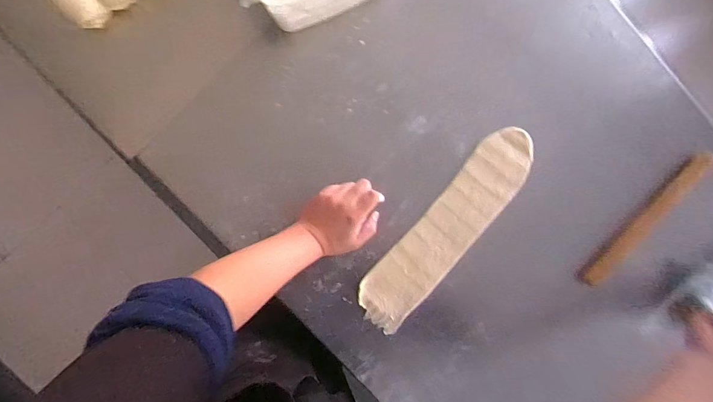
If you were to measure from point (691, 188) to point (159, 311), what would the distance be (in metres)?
1.039

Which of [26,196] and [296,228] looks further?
[26,196]

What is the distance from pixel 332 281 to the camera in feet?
2.116

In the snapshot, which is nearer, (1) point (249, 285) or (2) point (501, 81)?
(1) point (249, 285)

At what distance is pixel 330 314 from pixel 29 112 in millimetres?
1614

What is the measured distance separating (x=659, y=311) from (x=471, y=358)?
32.7 centimetres

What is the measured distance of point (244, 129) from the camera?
2.063ft

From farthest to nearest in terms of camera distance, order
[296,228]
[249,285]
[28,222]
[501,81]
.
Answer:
1. [28,222]
2. [501,81]
3. [296,228]
4. [249,285]

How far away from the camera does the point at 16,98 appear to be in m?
1.458

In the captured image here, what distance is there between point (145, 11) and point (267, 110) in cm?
24.1

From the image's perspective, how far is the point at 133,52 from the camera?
1.955 ft

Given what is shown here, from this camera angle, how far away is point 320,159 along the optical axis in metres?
0.642

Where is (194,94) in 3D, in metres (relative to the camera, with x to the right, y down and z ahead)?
(-0.268, -0.176, 0.608)

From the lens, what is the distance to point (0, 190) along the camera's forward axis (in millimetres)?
1501

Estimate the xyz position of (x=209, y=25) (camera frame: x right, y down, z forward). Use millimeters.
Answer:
(-237, -284, 598)

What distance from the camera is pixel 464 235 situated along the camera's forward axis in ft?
2.099

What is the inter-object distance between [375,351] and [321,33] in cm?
55.7

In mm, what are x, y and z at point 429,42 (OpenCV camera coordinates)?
(202, -440, 1018)

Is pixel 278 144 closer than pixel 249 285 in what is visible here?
No

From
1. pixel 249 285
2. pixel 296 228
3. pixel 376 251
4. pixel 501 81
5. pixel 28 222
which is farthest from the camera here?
pixel 28 222

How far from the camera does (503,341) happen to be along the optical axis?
2.129 ft

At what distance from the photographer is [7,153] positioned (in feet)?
4.898

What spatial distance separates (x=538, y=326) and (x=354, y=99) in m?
0.506
